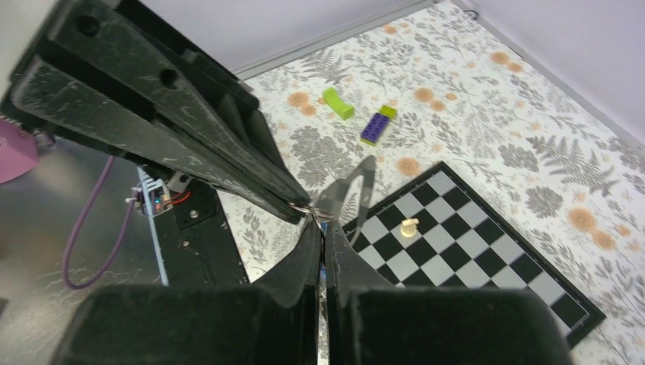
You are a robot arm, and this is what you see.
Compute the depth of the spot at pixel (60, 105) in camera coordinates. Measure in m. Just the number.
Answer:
0.129
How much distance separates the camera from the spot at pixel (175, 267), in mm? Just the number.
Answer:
545
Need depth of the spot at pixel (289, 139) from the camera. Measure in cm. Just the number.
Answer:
65.8
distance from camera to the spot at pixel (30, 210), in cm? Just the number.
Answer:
63.3
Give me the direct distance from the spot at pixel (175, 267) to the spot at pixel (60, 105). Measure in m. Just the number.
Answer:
0.471
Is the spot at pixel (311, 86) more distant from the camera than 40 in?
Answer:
No
